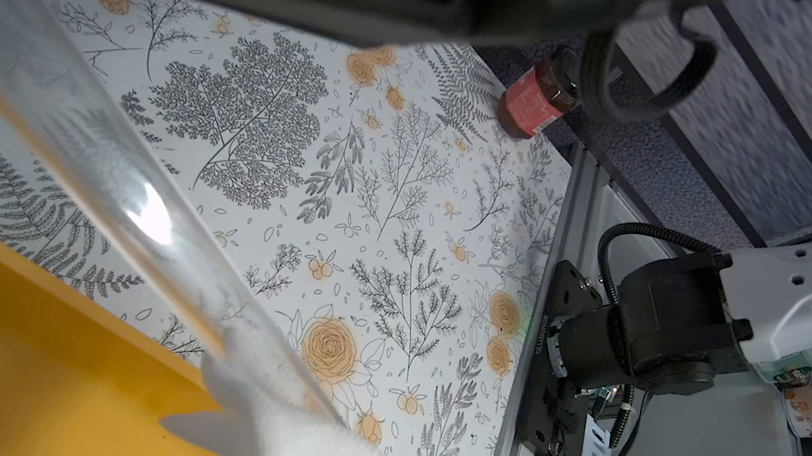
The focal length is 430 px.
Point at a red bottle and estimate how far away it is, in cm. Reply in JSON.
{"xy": [541, 96], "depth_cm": 44.5}
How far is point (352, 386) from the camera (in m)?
0.284
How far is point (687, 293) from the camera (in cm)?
30.7
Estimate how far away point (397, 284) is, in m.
0.332
